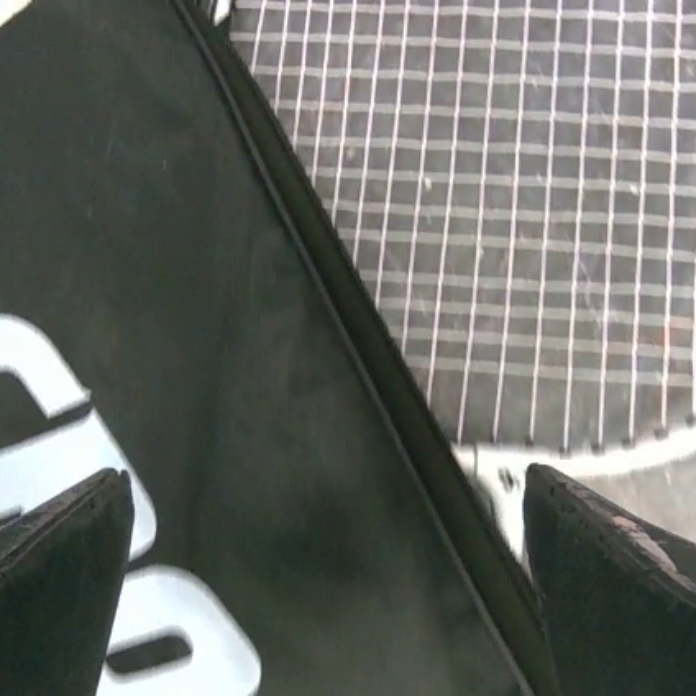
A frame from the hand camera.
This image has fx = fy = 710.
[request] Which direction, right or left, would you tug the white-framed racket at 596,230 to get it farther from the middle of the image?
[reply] right
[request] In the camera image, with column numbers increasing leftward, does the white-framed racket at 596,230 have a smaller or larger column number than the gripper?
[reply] smaller
